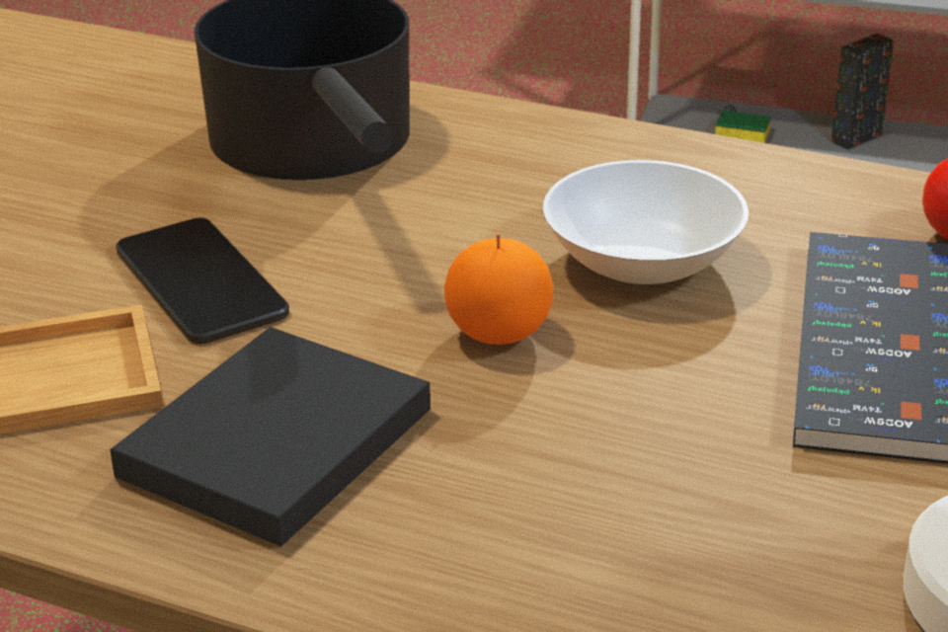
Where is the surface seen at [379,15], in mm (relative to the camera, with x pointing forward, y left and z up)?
(1421, 78, 248)

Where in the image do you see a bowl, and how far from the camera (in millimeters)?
(645, 219), 1269 millimeters

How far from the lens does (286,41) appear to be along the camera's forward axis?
4.775 ft

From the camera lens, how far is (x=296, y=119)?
1.317 metres

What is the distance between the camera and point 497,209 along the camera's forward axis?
1.302 metres

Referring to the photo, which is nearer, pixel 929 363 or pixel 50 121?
pixel 929 363

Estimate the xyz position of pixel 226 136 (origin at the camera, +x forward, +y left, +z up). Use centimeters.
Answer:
(135.3, 19.4, 14.1)

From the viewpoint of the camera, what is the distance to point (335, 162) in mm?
1343

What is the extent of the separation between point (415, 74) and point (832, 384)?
2.253 metres

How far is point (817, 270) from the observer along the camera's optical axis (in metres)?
1.193

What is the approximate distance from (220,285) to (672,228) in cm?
33.1

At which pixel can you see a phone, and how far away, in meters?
(201, 280), 1.205 meters

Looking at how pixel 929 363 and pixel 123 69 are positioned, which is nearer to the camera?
pixel 929 363

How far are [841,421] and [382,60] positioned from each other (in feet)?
1.578

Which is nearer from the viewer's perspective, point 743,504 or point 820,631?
point 820,631

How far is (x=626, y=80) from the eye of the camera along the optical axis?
3214mm

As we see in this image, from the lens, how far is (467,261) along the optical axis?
3.672 feet

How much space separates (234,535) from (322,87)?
408 mm

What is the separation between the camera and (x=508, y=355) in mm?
1136
